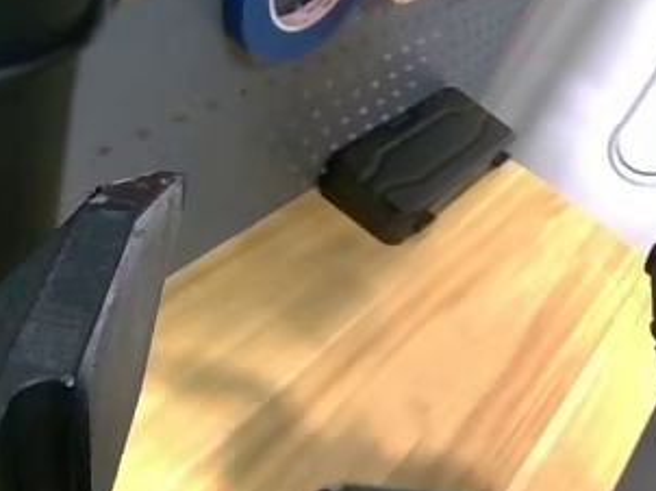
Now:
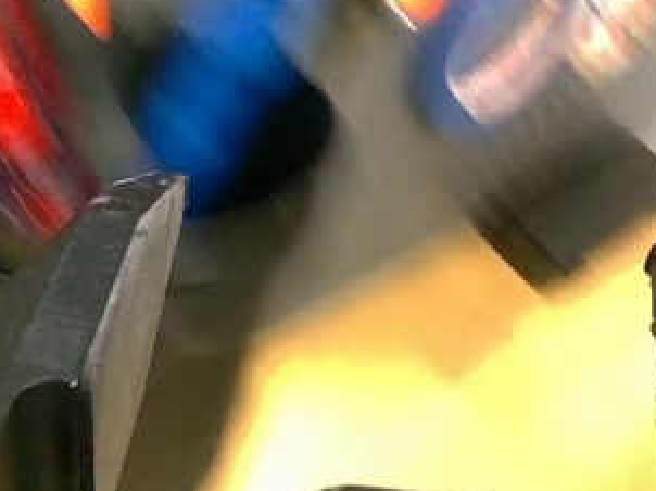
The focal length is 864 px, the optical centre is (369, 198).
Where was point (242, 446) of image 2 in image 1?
hidden
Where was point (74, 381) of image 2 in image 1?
on the gripper
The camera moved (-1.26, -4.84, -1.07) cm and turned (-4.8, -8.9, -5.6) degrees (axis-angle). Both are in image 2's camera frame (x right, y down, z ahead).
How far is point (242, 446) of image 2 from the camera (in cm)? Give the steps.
In image 1: hidden, so can't triangulate
Estimated depth ≈ 46.5 cm
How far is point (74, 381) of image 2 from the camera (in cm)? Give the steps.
In image 1: it moves with the camera, so can't triangulate
Estimated depth ≈ 7.6 cm
